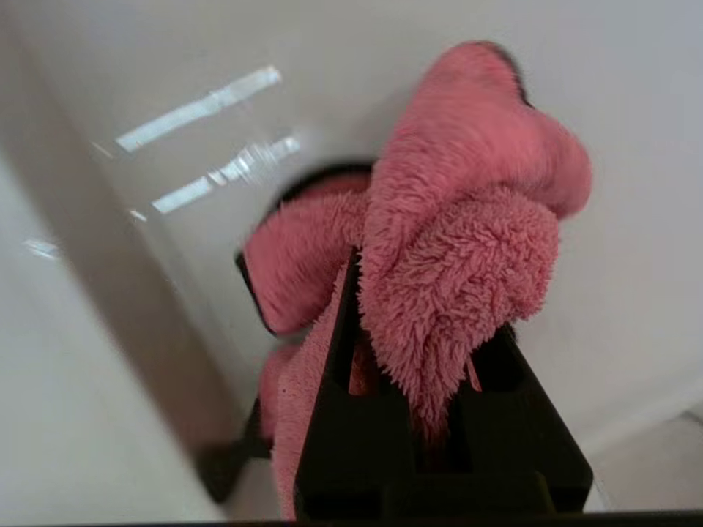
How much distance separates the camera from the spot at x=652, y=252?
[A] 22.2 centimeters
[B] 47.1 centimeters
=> A
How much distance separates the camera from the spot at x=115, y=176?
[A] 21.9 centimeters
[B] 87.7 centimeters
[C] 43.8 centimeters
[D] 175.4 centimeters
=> A
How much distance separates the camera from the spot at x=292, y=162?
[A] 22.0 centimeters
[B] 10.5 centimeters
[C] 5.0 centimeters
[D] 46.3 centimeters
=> A
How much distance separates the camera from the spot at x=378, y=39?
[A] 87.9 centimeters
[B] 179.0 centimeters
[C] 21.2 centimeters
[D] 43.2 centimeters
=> C
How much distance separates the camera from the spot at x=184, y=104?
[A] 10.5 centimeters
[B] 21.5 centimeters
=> B
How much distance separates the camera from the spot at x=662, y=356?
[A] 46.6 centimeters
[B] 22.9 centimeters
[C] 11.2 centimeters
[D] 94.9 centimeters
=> B
